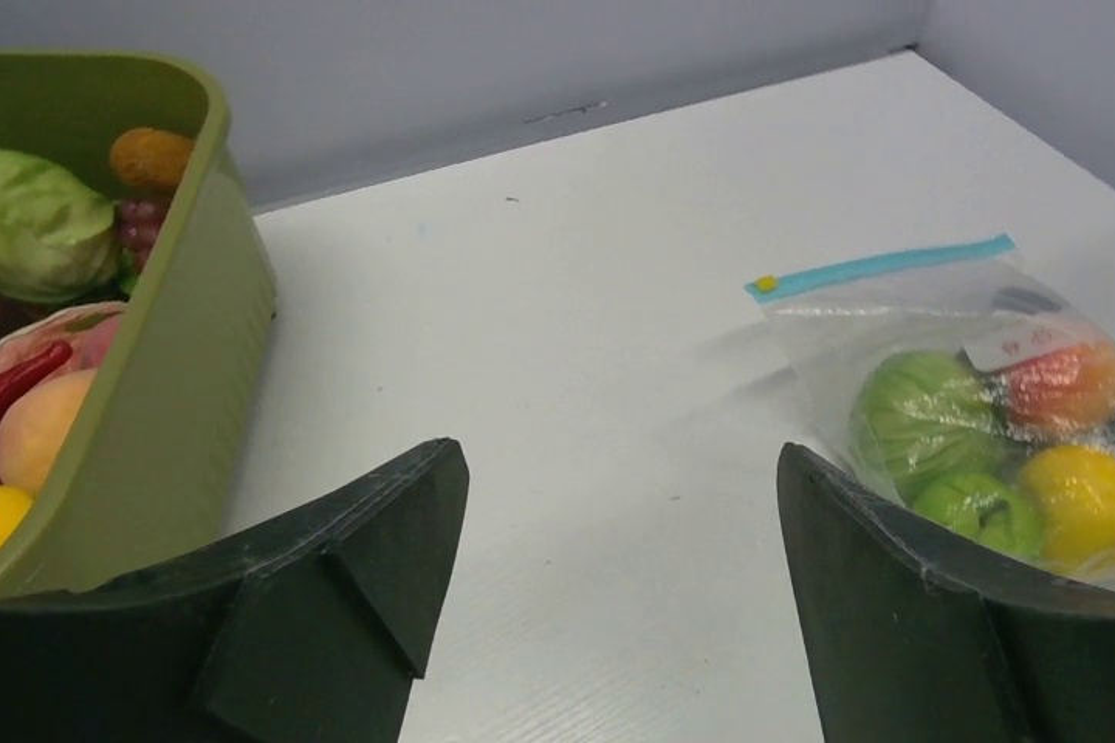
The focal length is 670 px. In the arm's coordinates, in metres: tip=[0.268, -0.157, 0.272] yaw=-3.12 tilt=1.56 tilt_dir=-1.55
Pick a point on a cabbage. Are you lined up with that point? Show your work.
Cabbage: at (44, 239)
Spot straight below the gripper: (587, 719)
Offset right in the picture ≈ -0.334 m
Offset up in the picture ≈ 0.220 m
Picture right, in the arm's axes = (cos(yaw), sin(yaw)) = (cos(-3.12), sin(-3.12)) = (-1.000, -0.022)
Picture up, in the arm's axes = (-sin(yaw), cos(yaw)) = (0.022, -1.000)
Move = offset right × picture right + offset up × picture up = -0.334 × (-1.000, -0.022) + 0.220 × (0.022, -1.000) = (0.339, -0.213) m
Target = tip + move = (0.268, -0.157) + (0.339, -0.213) = (0.607, -0.370) m
Length of the move = √(0.339² + (-0.213)²) = 0.400 m
Lined up (within 0.02 m)? 0.400 ≥ 0.02, so no
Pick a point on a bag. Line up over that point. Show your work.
Bag: at (993, 417)
Spot straight below the gripper: (587, 719)
Offset right in the picture ≈ 0.222 m
Offset up in the picture ≈ 0.146 m
Picture right, in the arm's axes = (cos(yaw), sin(yaw)) = (cos(-3.12), sin(-3.12)) = (-1.000, -0.022)
Picture up, in the arm's axes = (-sin(yaw), cos(yaw)) = (0.022, -1.000)
Move = offset right × picture right + offset up × picture up = 0.222 × (-1.000, -0.022) + 0.146 × (0.022, -1.000) = (-0.219, -0.151) m
Target = tip + move = (0.268, -0.157) + (-0.219, -0.151) = (0.049, -0.308) m
Length of the move = √((-0.219)² + (-0.151)²) = 0.266 m
Lined up before moving (within 0.02 m)? 0.266 ≥ 0.02, so no
